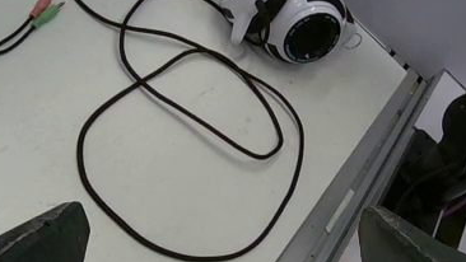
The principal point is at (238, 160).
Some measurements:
**Where would the headphones be in the camera's coordinate system (x right, y down, z forward)? Give x, y, z in inches.**
(2.1, -5.9, 20.4)

**Where does the green jack plug lie, in inches, relative to the point between the gripper's closed fingertips? Use camera axes x right, y down, z forward.**
(-6.4, -5.9, 11.6)

